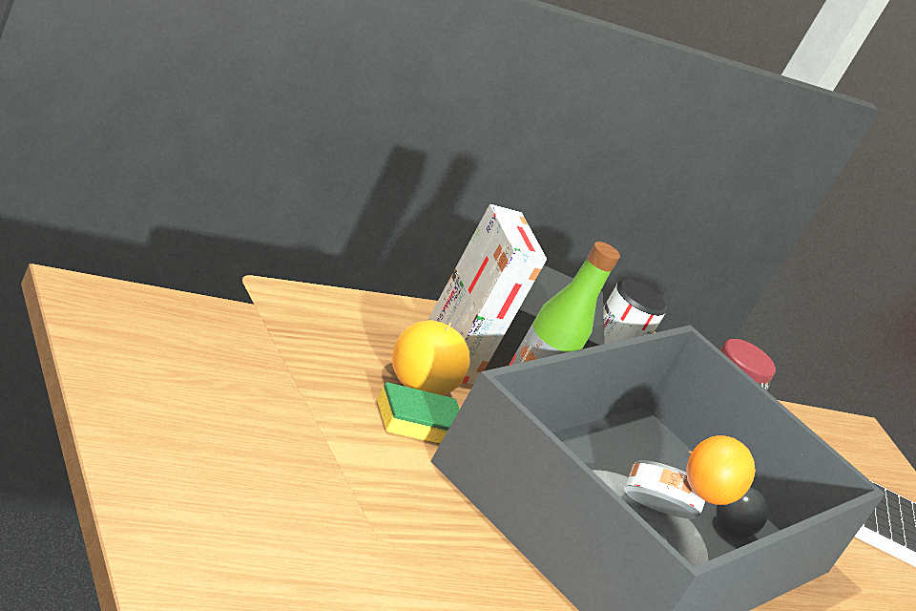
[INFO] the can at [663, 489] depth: 6.0ft
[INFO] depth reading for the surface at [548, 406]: 6.3ft
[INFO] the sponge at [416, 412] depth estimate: 6.0ft
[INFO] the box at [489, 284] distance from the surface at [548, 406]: 0.5ft
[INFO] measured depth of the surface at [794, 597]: 6.3ft
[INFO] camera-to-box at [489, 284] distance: 6.3ft
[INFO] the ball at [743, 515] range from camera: 6.3ft
